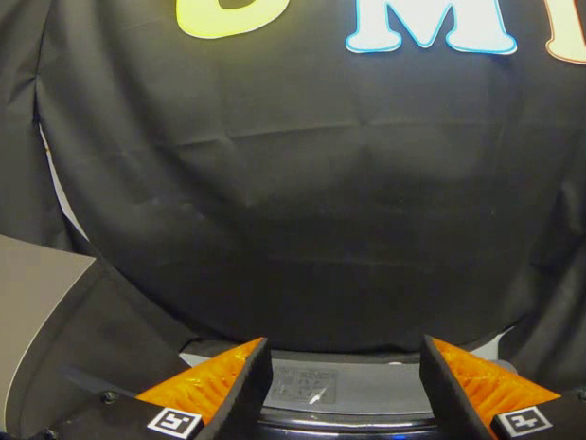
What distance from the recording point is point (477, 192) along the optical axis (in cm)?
62.3

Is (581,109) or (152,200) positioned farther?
(152,200)

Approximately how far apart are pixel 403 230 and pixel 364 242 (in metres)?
0.104

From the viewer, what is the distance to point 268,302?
0.938 m

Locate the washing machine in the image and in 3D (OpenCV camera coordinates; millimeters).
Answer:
(349,403), at (49, 219, 267)

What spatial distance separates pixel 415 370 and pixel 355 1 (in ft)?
2.450

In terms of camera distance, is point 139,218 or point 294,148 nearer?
point 294,148

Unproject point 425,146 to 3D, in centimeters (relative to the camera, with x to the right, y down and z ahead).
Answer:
(27.5, -18.2, 59.7)

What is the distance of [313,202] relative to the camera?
2.360 ft

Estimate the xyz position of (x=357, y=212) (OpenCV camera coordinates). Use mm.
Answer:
(149, -19, 710)

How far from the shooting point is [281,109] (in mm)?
634

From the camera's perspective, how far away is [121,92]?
0.651m

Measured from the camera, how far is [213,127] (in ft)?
2.237

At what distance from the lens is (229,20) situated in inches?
21.83

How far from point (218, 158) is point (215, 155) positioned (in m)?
0.011

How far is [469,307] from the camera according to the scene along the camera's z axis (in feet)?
2.710

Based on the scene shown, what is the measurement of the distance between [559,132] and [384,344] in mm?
937

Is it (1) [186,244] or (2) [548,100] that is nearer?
(2) [548,100]
